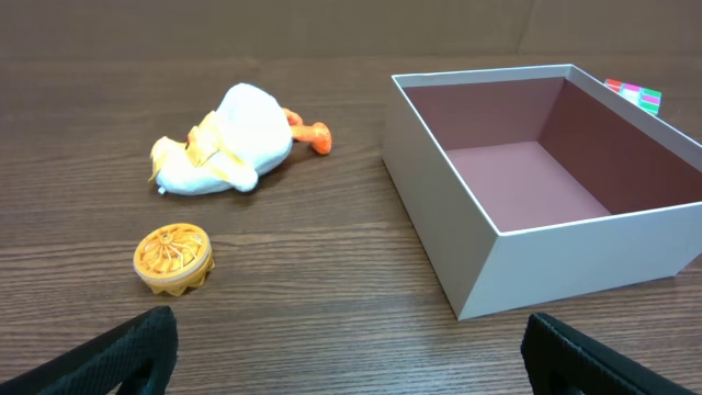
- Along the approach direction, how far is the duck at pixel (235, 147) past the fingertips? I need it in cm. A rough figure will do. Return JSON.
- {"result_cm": 22}
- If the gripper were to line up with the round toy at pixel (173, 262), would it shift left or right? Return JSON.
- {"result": "left"}
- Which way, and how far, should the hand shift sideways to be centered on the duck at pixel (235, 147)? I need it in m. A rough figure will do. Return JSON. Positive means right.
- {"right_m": -0.10}
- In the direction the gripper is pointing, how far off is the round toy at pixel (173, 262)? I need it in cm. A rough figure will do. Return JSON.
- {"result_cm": 13}
